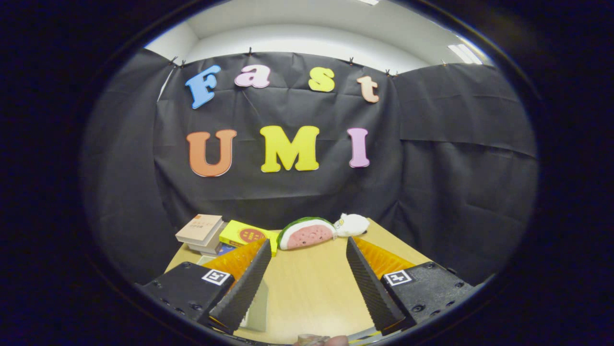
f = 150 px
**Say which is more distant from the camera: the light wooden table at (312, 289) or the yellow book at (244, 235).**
The yellow book sits farther back.

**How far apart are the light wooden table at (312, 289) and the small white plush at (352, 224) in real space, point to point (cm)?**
Roughly 43.9 cm.

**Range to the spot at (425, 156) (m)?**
The depth is 0.935 m.

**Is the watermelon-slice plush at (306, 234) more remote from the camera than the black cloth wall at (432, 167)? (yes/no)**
No.

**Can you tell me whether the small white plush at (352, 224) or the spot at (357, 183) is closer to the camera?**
Pretty sure it's the small white plush at (352, 224).

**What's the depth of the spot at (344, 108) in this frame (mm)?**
It's 983 mm away.

